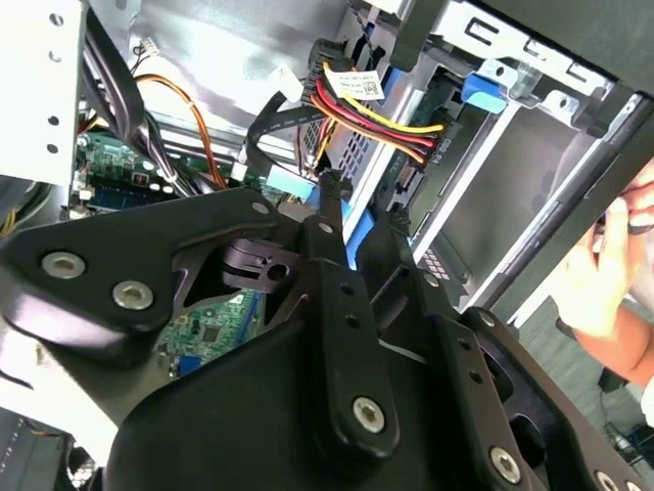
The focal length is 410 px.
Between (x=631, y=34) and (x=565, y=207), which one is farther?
(x=565, y=207)

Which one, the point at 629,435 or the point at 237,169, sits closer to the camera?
the point at 237,169

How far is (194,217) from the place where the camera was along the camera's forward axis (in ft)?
0.30

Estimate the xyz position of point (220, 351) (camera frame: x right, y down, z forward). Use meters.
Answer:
(-0.110, 0.113, 0.425)

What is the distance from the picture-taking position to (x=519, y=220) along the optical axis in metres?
0.23

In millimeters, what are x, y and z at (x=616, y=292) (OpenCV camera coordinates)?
(309, 51, 425)

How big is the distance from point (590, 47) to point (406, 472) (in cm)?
14.8

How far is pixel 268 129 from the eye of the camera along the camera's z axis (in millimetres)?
248

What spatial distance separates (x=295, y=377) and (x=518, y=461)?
4.0cm

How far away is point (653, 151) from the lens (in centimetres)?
16.9

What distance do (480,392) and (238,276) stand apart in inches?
2.47

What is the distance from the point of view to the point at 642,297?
1.917 feet

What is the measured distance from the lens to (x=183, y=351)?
41.6 cm

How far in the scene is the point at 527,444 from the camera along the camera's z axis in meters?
0.09

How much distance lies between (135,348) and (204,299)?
34 millimetres

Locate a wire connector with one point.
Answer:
(325, 55)

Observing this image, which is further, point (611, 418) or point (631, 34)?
point (611, 418)

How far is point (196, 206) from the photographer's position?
0.317 ft
